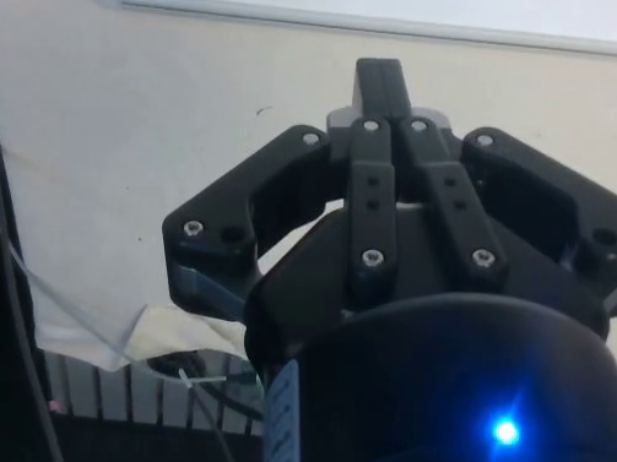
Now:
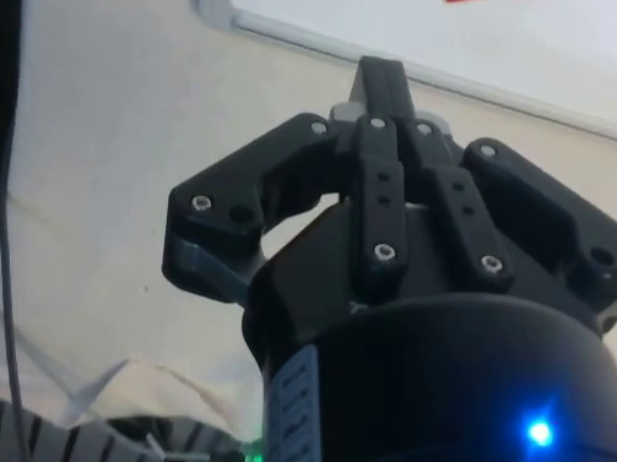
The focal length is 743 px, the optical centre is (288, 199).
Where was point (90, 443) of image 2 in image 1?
[144, 384]
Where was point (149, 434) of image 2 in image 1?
[180, 369]
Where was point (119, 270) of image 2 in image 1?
[111, 226]
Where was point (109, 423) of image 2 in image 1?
[148, 363]
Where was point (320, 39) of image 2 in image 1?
[192, 1]
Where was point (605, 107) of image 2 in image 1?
[448, 13]
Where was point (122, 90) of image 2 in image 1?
[60, 72]
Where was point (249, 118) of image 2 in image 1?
[165, 78]
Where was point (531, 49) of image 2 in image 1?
out of view
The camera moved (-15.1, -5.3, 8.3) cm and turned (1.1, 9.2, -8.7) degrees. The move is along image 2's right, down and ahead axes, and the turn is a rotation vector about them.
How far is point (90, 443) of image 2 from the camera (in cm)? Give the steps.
In image 1: (144, 384)
Lens distortion: small
With the camera's turn undone = (144, 384) rotated by (-1.1, -9.2, 8.7) degrees = (-15, 374)
Disparity in x = -15 − 90 = -105 px
Pixels from centre = -15 − 288 = -303 px
Depth = (focal length × move right − pixels from centre × move ahead) / disparity = (743 × (-15.1) − (-303) × 8.3) / (-105) = (-11219.3 − (-2514.9)) / (-105) = -8704.4 / (-105) = 82.9 cm
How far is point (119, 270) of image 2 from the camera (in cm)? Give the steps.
In image 1: (111, 226)
Lens distortion: small
With the camera's turn undone = (111, 226) rotated by (-1.1, -9.2, 8.7) degrees = (-24, 204)
Disparity in x = -24 − 119 = -143 px
Pixels from centre = -24 − 288 = -312 px
Depth = (focal length × move right − pixels from centre × move ahead) / disparity = (743 × (-15.1) − (-312) × 8.3) / (-143) = (-11219.3 − (-2589.6)) / (-143) = -8629.7 / (-143) = 60.3 cm
